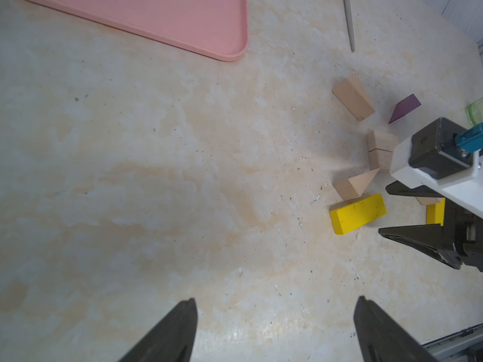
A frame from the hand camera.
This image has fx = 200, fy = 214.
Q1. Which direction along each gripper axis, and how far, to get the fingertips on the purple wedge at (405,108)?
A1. Right by 23.0cm, then up by 4.4cm, then forward by 29.3cm

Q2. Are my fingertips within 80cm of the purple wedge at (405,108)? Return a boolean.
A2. True

